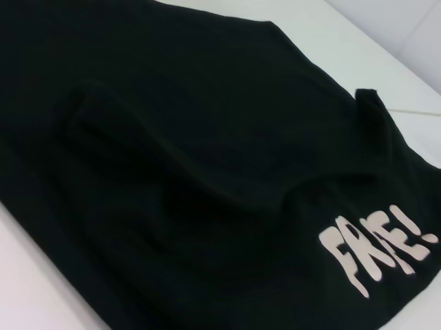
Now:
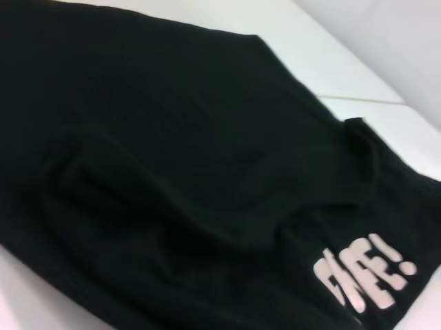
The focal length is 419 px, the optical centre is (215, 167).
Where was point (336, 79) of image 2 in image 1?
[394, 92]
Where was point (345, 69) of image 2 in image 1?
[402, 81]
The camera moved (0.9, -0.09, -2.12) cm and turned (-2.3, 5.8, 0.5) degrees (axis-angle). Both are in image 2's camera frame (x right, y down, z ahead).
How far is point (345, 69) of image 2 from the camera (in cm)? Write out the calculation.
Match in image 1: (402, 81)
Lens distortion: small
With the camera's turn undone = (402, 81) rotated by (2.3, -5.8, -0.5) degrees = (354, 66)
Shift in x = 354 - 345 = 9 px, too small to triangulate
Depth ≈ 83.0 cm
